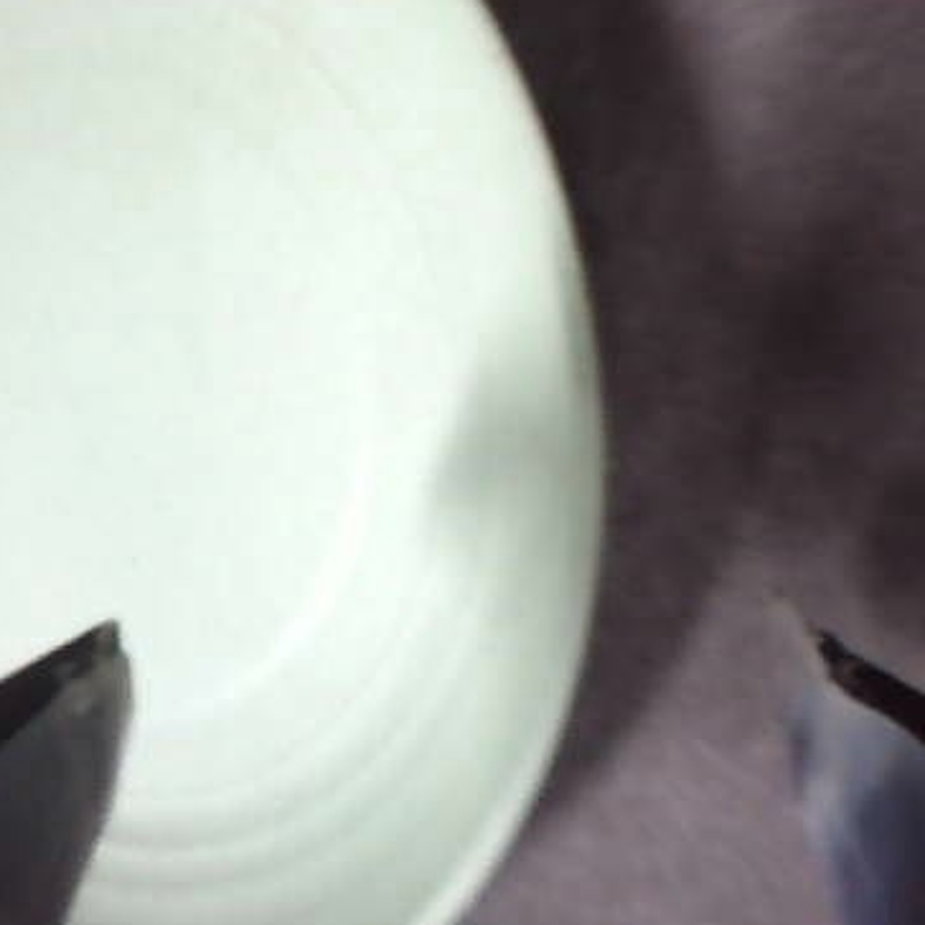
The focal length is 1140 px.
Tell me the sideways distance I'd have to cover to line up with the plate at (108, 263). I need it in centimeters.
5.4 cm to the left
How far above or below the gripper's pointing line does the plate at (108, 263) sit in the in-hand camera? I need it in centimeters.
3.3 cm up
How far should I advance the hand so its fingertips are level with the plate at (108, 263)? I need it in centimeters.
approximately 5.9 cm
